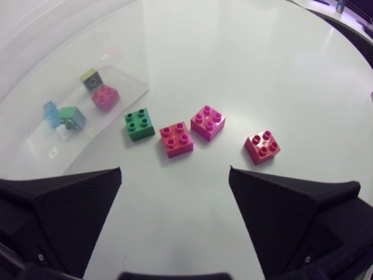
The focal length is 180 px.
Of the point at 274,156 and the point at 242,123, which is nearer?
the point at 274,156

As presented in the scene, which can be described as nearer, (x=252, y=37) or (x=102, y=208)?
(x=102, y=208)

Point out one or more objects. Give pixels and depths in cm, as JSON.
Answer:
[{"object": "green brick", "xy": [139, 125], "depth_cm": 21.0}]

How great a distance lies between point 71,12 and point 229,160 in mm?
218

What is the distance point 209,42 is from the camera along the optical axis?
1.075 feet

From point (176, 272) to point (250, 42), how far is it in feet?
1.39

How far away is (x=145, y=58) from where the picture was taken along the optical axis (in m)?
0.21

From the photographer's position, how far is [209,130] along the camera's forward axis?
0.672 ft

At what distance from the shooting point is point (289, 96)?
24.9 centimetres

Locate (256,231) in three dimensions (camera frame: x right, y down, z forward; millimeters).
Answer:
(35, 47, 76)

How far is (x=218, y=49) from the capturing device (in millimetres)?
311

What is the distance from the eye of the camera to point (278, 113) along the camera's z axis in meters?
0.23

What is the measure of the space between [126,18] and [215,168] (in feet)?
0.64

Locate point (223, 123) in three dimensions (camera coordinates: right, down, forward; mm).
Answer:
(47, -21, 219)

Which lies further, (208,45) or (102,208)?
(208,45)

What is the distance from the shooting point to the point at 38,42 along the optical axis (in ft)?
0.27

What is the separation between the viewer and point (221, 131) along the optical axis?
0.738 feet

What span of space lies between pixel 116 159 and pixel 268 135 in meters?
0.19
